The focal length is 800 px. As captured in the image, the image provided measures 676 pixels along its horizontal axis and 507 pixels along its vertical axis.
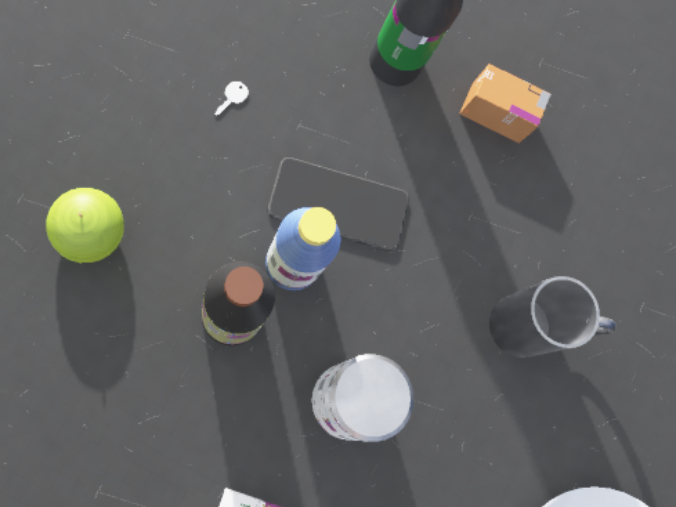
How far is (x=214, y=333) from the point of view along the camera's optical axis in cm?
73.5

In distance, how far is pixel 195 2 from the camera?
0.857 m

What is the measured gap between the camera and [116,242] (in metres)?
0.747

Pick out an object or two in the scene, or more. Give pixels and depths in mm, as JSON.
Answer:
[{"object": "bottle", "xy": [425, 10], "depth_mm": 734}, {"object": "box", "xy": [505, 104], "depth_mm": 840}, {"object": "phone", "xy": [347, 199], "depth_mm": 832}]

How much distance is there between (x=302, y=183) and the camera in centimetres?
82.7

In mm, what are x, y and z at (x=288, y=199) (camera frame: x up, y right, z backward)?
(56, -52, -820)

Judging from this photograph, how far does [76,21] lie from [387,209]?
0.386m

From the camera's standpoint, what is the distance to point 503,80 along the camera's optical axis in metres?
0.846

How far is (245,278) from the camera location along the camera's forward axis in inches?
24.64

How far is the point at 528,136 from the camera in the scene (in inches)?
35.28

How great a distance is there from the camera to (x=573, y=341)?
0.766 m

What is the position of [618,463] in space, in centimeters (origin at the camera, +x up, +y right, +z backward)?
(-21.4, 28.5, -83.5)
